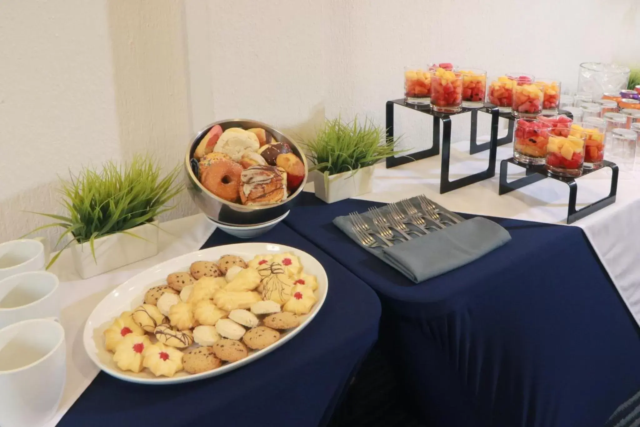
Q: Depth of the glass tumbler of fruit at (591, 142) from the viewer (centimeters)? Tell me briefly.
A: 176 centimetres from the camera.
Q: How far does the white rectangular planter at (115, 250) lie from the point of view of this shot (centimeters)? Tell me briefly.
A: 155 centimetres or so.
Q: dist the stainless steel bowl at (238, 209) to the white rectangular planter at (115, 250) (centimeters)? Tell me briefly.
A: Around 24 centimetres, point to point.
Q: If you measured straight from the gray cloth napkin at (434, 246) to the glass tumbler of fruit at (591, 142) with a ruler, what would you get (centimeters)? Tell me briefly.
A: About 47 centimetres apart.
